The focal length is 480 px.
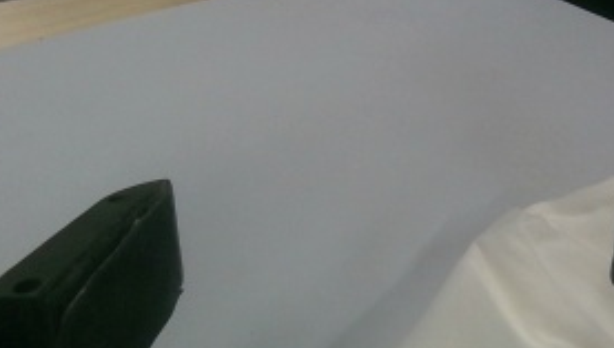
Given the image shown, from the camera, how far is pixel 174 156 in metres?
0.23

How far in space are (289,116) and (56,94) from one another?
0.12 metres

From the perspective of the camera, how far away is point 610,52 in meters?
0.36

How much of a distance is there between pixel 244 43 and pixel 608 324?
24.4 centimetres

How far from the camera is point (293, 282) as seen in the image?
0.18m

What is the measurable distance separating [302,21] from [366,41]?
48 mm

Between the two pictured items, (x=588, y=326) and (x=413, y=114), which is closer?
(x=588, y=326)

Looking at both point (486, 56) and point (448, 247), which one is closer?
point (448, 247)

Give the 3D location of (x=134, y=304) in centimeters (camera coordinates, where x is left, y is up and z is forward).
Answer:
(2.6, -2.0, 7.7)

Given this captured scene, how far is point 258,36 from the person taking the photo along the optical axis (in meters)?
0.31

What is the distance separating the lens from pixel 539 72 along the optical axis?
322mm

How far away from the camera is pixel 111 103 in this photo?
0.25 metres

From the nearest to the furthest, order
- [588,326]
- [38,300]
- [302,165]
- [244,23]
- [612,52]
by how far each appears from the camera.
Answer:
1. [38,300]
2. [588,326]
3. [302,165]
4. [244,23]
5. [612,52]

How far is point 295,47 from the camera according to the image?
306mm

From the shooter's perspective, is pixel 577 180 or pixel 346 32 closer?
pixel 577 180

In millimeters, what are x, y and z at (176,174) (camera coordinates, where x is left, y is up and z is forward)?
(57, 0, 217)

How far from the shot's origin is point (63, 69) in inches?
10.48

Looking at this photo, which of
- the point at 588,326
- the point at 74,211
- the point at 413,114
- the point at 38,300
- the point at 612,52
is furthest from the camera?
the point at 612,52

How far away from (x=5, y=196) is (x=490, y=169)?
0.712 ft

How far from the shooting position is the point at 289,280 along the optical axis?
0.18 metres

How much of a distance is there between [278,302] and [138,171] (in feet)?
0.29

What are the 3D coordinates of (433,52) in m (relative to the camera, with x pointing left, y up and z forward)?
(-0.087, 0.084, 0.325)

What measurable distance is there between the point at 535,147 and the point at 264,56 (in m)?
0.17
